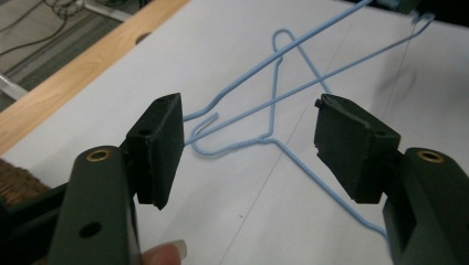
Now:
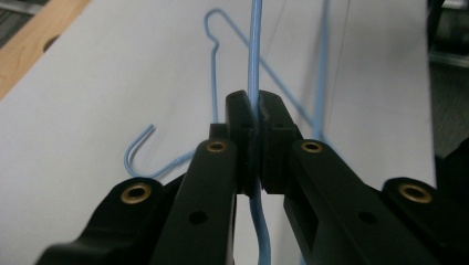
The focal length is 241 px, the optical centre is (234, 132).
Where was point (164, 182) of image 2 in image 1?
[220, 161]
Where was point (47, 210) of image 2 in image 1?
hidden
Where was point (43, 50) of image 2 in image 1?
[135, 43]
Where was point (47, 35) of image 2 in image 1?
[139, 32]
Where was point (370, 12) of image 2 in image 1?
[429, 52]
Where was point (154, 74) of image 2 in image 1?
[224, 73]
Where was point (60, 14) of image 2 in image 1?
[153, 16]
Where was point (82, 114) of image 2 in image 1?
[161, 94]
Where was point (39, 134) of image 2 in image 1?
[125, 103]
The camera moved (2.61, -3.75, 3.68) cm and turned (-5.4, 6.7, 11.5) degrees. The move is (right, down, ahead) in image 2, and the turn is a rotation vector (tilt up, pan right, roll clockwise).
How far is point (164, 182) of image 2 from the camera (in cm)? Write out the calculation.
In image 1: (220, 161)
Lens distortion: small
With the camera's turn undone = (220, 161) rotated by (5.4, -6.7, -11.5) degrees = (196, 144)
Disparity in y = 144 - 182 = -38 px
Pixels from centre = 144 - 132 = 12 px
Depth = (focal length * move down - pixels from centre * move ahead) / disparity = (241 * (-3.75) - 12 * 3.68) / (-38) = (-903.75 - 44.16) / (-38) = -947.91 / (-38) = 24.9 cm
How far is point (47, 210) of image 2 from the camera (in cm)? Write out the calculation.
In image 1: hidden, so can't triangulate
Depth by eye ~ 23.4 cm
